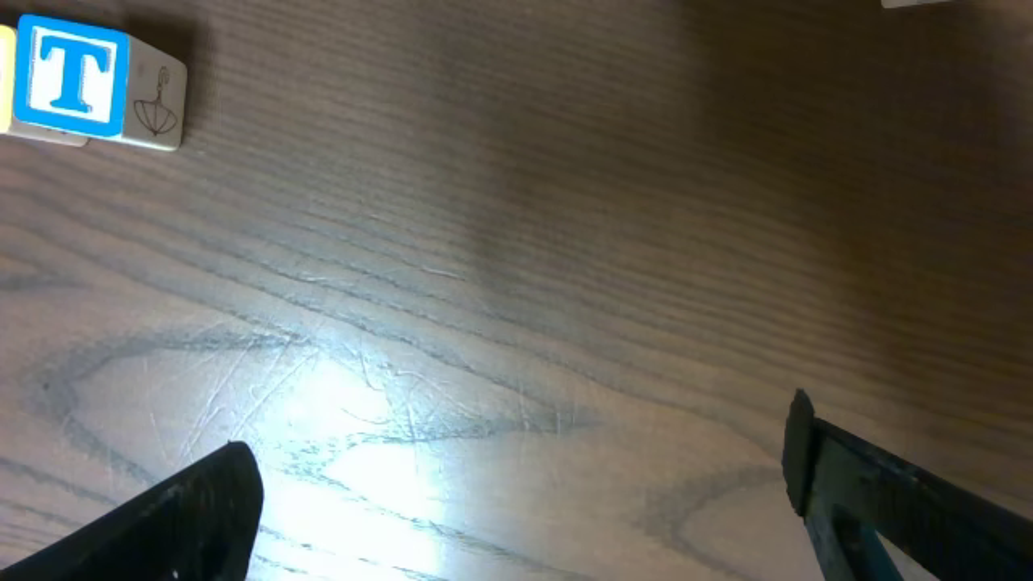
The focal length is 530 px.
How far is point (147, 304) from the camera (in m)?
0.186
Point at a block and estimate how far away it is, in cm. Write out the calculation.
Pixel: (99, 86)
Edges: (89, 136), (109, 30)
Span in the image = √((109 − 89)² + (136 − 30)²) = 108 px
Real span ≈ 3.0 cm
Distance = focal length × real span ÷ span in the image = 530 × 3.0 ÷ 108 = 14.7 cm
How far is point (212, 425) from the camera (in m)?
0.193
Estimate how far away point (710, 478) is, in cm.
20.5
